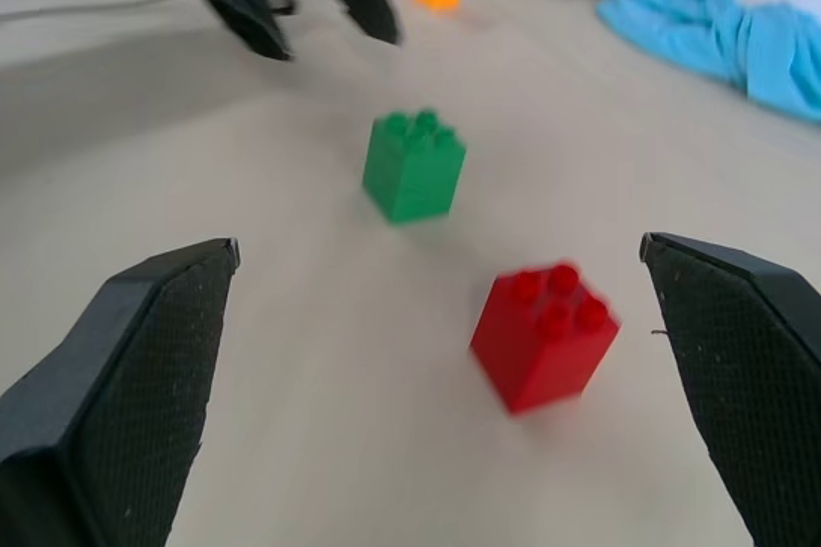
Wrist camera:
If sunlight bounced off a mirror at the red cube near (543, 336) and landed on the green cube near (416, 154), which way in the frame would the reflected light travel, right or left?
left

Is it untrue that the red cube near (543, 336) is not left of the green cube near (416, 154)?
no

